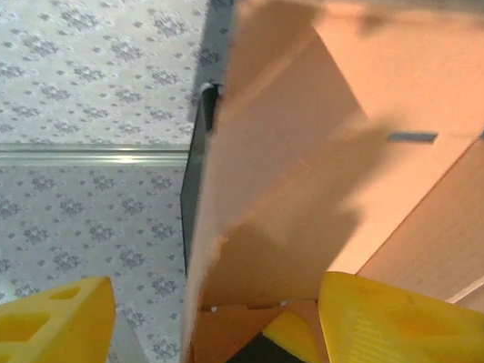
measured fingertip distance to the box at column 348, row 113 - 6 cm.
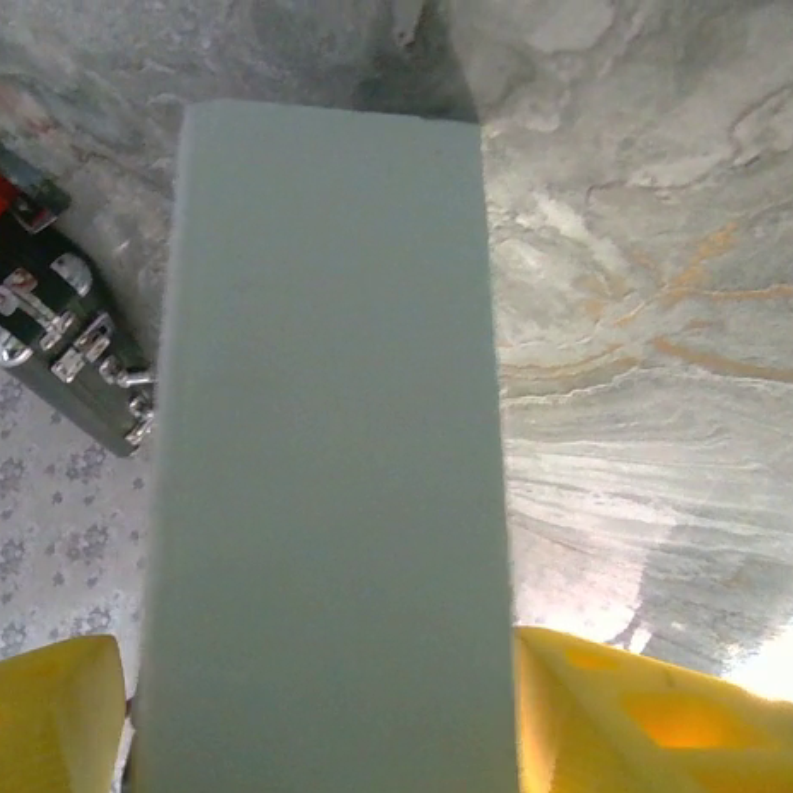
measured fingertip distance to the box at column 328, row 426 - 4 cm.
